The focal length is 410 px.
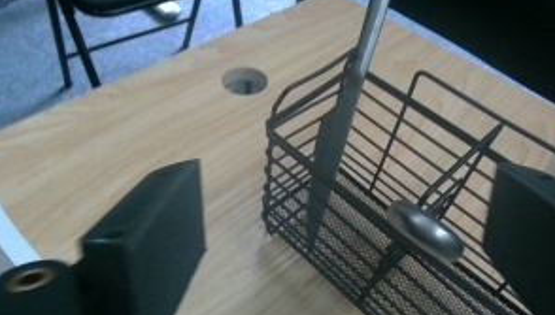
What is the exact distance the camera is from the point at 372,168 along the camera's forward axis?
377 millimetres

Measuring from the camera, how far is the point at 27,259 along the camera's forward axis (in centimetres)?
30.1

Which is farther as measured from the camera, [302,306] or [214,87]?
[214,87]

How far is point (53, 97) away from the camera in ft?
4.308

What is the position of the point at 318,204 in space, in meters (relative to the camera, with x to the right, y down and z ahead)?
(0.028, 0.033, 0.280)

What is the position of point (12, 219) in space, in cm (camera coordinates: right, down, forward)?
(-20.0, 4.7, 32.2)

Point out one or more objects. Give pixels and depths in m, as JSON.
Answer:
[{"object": "long silver metal ladle", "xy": [346, 116], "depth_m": 0.261}]

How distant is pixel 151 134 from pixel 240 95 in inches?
3.95

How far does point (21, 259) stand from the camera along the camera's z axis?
0.986ft

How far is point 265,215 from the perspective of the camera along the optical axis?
306 millimetres

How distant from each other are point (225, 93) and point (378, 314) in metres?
0.269

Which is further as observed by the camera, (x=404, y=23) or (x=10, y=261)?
(x=404, y=23)

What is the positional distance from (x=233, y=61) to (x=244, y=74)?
1.07 inches

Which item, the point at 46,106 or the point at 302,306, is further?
the point at 46,106

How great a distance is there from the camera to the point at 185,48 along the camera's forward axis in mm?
1494

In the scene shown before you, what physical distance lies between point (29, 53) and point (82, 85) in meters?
0.270

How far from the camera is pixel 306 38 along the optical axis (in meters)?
0.518

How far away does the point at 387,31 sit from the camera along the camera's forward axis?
541mm
